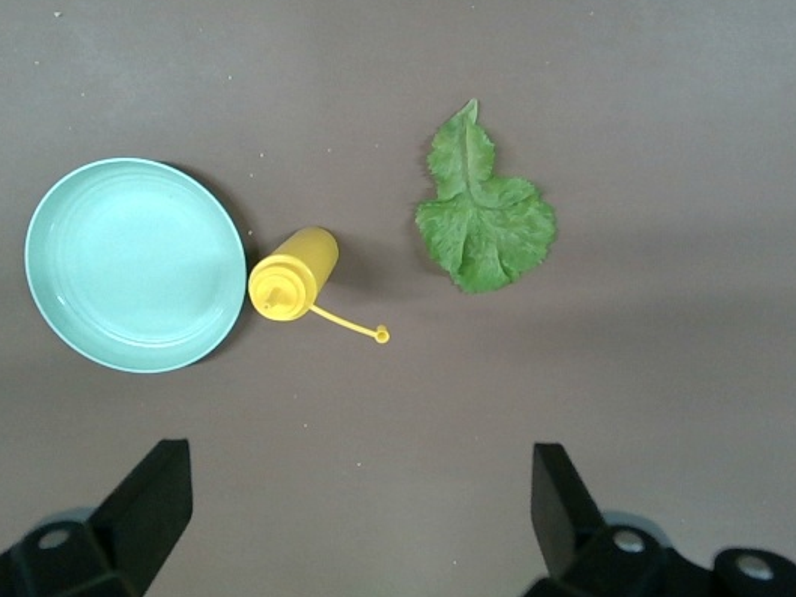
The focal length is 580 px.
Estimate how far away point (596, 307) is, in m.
0.55
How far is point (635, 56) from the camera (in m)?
0.51
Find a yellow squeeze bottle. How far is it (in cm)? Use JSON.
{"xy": [286, 283], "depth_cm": 39.1}
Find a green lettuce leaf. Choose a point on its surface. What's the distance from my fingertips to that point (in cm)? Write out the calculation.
Where the fingertips would meet: at (367, 457), depth ≈ 16.4 cm
Green lettuce leaf: at (486, 227), depth ≈ 52.9 cm
Forward = object depth - fingertip depth = 52.9 - 16.4 = 36.5 cm
Right of the fingertips ≈ 8.4 cm
Down from the fingertips ≈ -7.5 cm
Distance = √(forward² + right² + down²) = √(36.5² + 8.4² + (-7.5)²) = 38.2 cm
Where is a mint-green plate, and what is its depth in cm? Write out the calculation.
Location: (133, 250)
Edges: (26, 265), (244, 265)
Size in pixels = 244 - 26 = 218 px
Physical size ≈ 19.5 cm
Distance from the camera = focal length · physical size / size in pixels = 580 · 19.5 / 218 = 51.9 cm
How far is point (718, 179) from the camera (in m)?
0.53
